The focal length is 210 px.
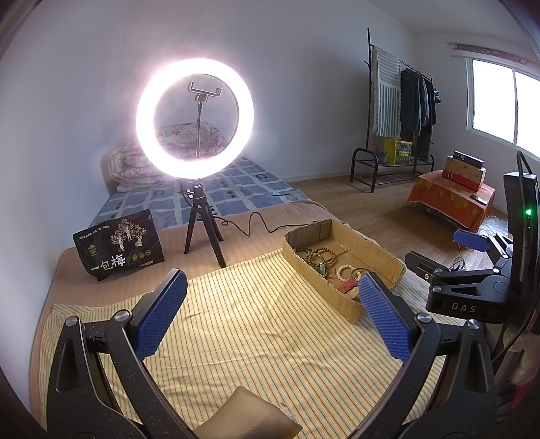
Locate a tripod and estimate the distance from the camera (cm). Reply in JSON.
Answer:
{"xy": [213, 235], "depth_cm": 48.5}

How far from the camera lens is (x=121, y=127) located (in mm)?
1163

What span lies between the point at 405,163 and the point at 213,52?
2287mm

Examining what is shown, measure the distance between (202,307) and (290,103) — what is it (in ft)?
5.980

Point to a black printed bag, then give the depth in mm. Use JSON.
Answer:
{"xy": [118, 244], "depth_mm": 408}

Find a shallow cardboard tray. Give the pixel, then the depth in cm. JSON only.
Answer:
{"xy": [381, 258], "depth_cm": 43.2}

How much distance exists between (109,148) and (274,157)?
1.405m

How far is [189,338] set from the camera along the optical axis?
0.989ft

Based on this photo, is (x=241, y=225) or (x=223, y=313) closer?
(x=223, y=313)

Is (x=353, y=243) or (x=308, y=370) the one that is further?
(x=353, y=243)

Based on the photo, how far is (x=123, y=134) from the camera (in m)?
1.187

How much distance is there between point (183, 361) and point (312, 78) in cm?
214.5

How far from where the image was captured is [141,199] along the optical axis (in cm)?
90.3

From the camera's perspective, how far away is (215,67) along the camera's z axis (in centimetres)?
33.7

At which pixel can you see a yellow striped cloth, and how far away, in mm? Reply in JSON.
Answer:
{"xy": [257, 321], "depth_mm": 347}

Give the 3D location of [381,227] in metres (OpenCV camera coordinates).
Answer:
(0.742, 0.098, 1.258)

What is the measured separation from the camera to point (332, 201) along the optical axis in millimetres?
1663

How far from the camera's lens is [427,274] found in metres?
0.139

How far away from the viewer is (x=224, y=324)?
33.8 centimetres

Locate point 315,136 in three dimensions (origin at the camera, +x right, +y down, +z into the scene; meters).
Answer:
(0.445, -0.772, 1.961)

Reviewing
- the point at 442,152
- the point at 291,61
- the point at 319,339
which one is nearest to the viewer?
the point at 319,339
